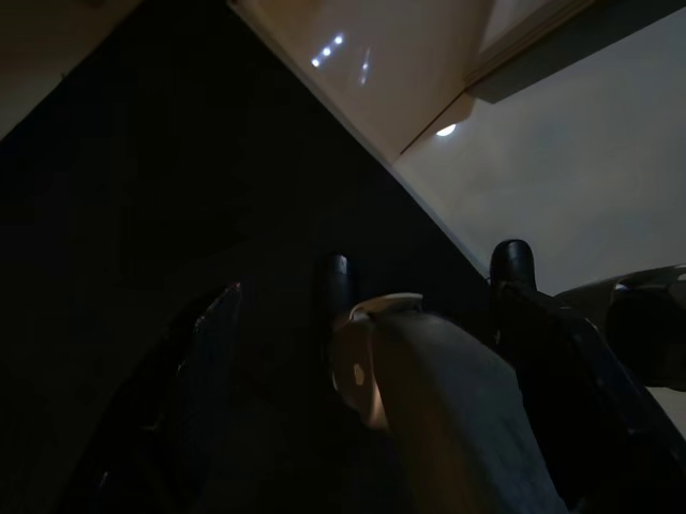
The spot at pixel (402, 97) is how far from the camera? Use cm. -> ~56.6cm
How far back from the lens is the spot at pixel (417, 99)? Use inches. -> ~22.3in
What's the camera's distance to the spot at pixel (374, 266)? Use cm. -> ~59.9cm
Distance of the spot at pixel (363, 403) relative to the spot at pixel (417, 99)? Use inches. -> ~17.2in
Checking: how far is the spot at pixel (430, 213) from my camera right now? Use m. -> ~0.592m
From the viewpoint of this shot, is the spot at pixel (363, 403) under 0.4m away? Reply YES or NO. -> YES
